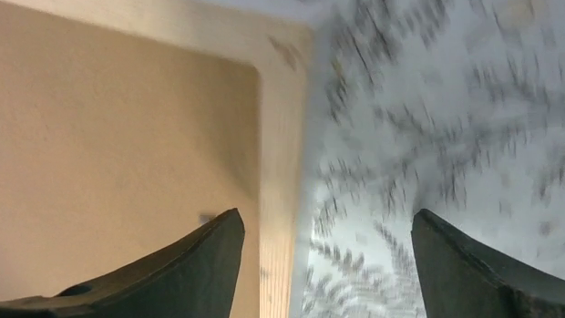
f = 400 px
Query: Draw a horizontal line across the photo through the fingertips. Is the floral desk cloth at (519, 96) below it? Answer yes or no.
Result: no
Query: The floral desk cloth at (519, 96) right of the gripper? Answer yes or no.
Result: yes
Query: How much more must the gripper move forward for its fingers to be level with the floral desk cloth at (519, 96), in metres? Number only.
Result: 0.008
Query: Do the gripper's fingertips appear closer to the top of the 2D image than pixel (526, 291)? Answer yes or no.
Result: yes
